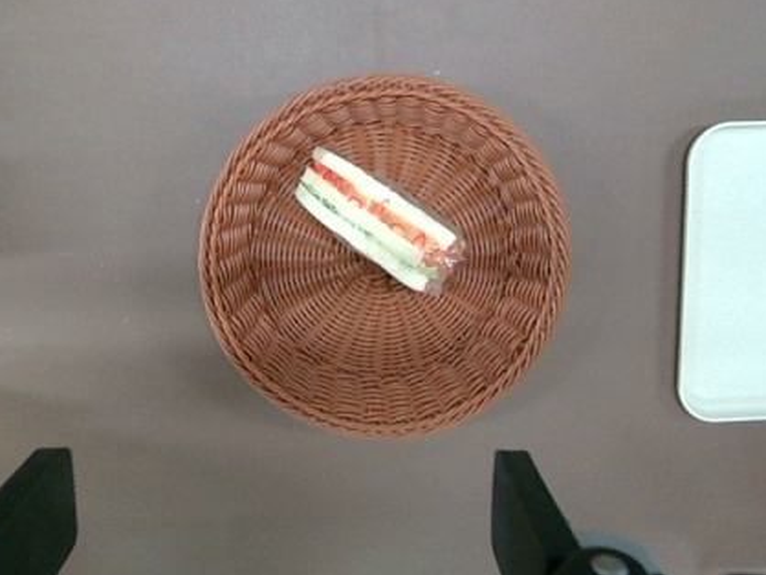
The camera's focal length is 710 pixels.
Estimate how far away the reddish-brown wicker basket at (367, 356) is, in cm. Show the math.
Physical span ≈ 28.8 cm
Edge pixels: (200, 256), (567, 256)
Span in pixels = 567 − 200 = 367 px
Depth = focal length × physical span ÷ span in pixels = 710 × 28.8 ÷ 367 = 55.7 cm
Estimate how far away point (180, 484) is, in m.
0.652
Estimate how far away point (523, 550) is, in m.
0.121
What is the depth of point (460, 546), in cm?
66.3
